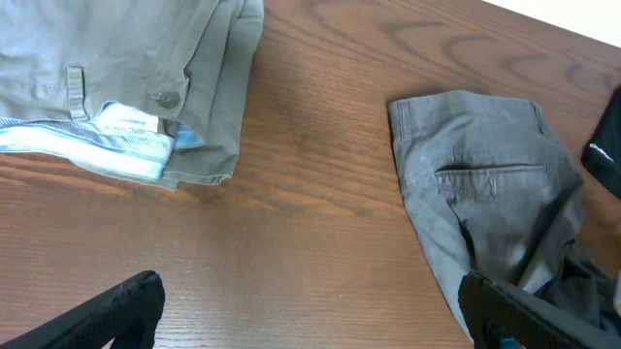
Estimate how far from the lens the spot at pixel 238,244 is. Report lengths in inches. I'd estimate 11.9in.
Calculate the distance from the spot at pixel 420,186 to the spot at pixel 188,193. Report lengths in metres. My estimate is 0.252m.
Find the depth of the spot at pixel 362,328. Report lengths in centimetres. 32.3cm, roughly.
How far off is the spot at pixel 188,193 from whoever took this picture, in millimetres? It's about 300mm away.
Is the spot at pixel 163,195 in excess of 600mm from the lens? No.
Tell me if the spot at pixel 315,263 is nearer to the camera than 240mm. No.
